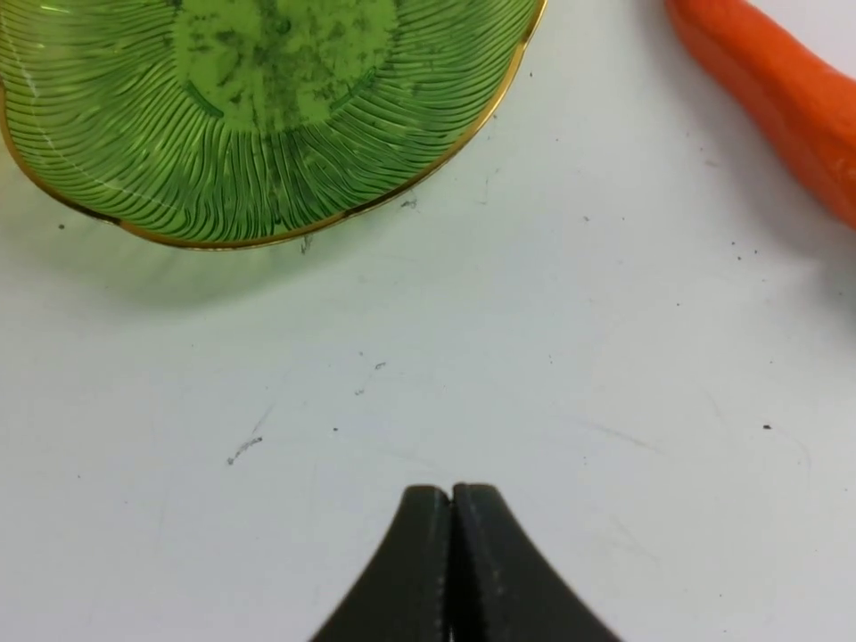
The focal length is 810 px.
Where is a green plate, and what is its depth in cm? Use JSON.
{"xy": [221, 121], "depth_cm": 36.4}
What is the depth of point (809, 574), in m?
0.276
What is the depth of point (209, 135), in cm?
36.4
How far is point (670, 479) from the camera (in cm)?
29.2
